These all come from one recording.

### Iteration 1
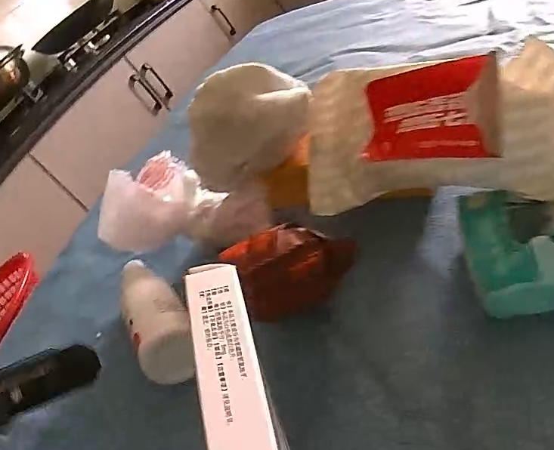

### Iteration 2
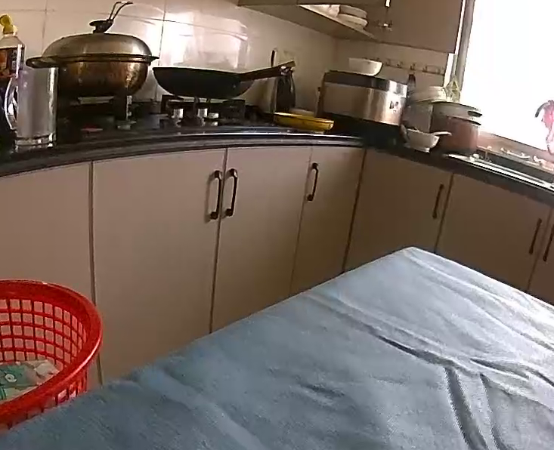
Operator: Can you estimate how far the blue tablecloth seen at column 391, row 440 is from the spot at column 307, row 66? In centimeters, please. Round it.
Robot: 220 cm
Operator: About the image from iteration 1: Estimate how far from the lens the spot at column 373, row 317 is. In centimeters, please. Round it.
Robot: 17 cm
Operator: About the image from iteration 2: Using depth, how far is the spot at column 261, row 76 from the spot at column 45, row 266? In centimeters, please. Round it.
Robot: 79 cm
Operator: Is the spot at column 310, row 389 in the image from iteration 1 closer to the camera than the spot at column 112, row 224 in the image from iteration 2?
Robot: Yes
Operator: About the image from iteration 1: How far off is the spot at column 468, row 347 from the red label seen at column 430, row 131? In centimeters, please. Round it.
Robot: 8 cm
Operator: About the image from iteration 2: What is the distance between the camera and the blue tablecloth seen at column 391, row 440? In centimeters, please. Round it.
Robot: 24 cm
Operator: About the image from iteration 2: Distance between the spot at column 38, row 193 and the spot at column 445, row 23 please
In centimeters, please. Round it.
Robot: 195 cm
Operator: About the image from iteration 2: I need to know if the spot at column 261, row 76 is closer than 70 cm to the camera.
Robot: No
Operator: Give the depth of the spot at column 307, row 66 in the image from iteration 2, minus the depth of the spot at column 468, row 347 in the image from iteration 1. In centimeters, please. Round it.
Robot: 209 cm
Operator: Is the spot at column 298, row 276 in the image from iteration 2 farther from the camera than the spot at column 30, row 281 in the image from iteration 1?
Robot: Yes
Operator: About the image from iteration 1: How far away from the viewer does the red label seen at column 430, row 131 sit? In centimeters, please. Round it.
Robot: 17 cm
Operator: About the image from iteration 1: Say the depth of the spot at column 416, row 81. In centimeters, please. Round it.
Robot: 18 cm
